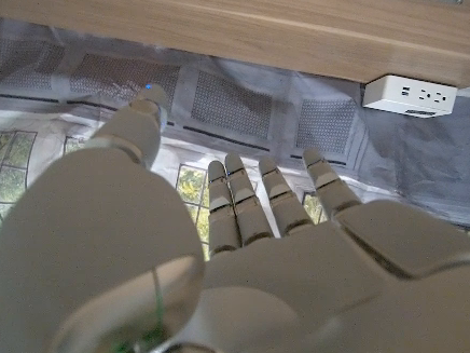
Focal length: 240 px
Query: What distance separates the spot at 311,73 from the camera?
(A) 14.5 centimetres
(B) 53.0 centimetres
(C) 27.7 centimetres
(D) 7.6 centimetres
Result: B
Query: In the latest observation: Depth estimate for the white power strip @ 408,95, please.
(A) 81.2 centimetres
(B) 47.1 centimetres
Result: B
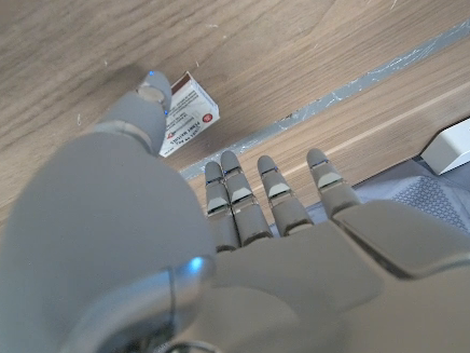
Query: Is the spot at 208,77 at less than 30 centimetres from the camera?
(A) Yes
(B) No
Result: A
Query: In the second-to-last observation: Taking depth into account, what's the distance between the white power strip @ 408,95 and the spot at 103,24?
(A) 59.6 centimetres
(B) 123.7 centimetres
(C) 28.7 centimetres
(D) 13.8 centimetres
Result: A
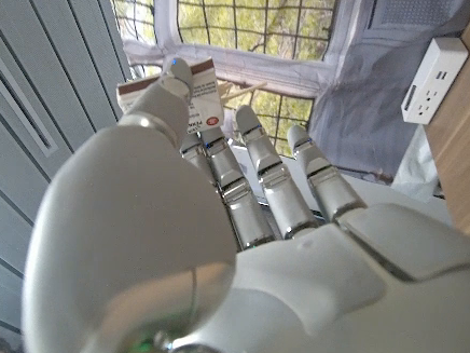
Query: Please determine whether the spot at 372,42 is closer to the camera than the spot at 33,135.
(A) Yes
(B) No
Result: A
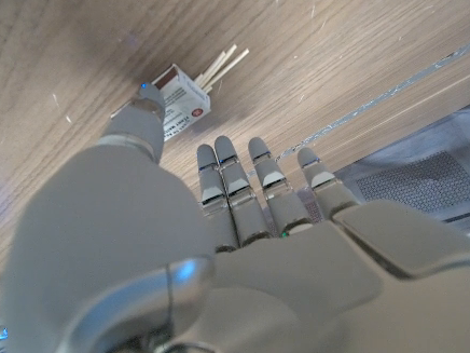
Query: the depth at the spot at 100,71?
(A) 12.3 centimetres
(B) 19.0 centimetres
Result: A
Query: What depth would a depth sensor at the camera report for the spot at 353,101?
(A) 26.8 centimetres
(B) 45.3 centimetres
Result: A
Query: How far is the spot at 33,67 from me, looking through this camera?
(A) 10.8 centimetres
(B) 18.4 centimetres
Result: A
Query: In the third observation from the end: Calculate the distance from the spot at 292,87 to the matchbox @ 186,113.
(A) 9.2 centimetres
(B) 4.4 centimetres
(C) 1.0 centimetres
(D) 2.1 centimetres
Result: A
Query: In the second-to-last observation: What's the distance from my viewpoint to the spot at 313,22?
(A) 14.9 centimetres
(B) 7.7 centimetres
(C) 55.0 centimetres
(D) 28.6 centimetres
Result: C
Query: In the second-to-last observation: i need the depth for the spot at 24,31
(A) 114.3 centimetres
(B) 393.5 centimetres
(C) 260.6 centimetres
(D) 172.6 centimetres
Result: A
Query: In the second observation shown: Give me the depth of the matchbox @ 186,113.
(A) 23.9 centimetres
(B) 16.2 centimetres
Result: B
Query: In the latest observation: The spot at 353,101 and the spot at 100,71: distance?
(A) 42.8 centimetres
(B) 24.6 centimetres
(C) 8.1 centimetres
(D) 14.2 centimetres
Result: B
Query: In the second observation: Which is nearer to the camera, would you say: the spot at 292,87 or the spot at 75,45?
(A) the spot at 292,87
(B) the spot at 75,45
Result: B
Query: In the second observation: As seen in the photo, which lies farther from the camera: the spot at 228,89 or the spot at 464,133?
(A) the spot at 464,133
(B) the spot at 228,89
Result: A
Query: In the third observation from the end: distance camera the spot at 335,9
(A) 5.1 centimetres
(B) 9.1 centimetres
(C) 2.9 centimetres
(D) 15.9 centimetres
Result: D
